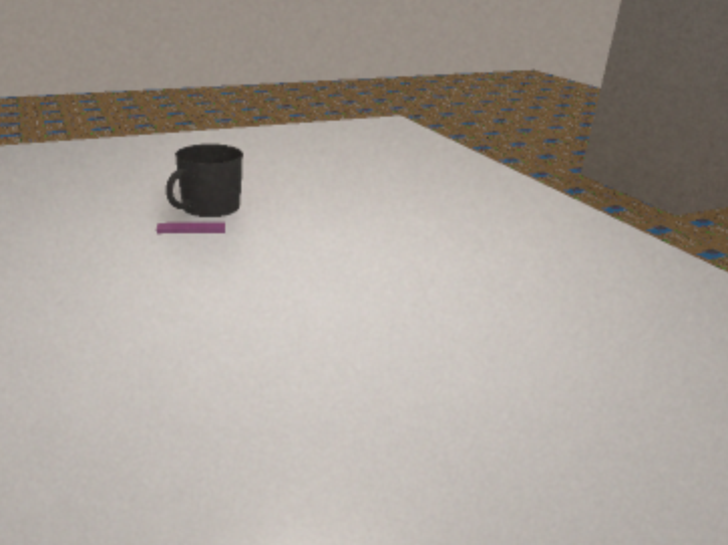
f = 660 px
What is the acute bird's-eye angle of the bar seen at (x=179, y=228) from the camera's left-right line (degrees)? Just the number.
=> 10
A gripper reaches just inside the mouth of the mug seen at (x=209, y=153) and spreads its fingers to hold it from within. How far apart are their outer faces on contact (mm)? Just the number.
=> 93
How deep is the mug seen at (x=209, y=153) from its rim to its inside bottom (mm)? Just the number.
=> 73
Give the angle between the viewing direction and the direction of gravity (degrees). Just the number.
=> 63
